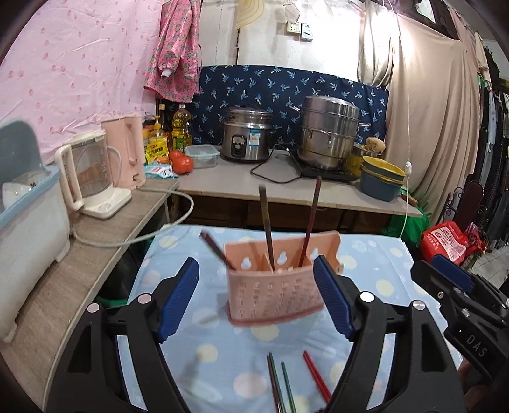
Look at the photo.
Does the rice cooker measure less than 20 inches from side to side? Reply YES or NO.
YES
The steel steamer pot near x=329, y=133 from the rice cooker near x=247, y=135, distance? Measure in inches.
14.3 inches
I need to know which of the pink perforated utensil holder and the rice cooker is farther from the camera.
the rice cooker
In terms of distance to the camera, which is greater: the blue dotted tablecloth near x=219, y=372 or the counter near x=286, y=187?
the counter
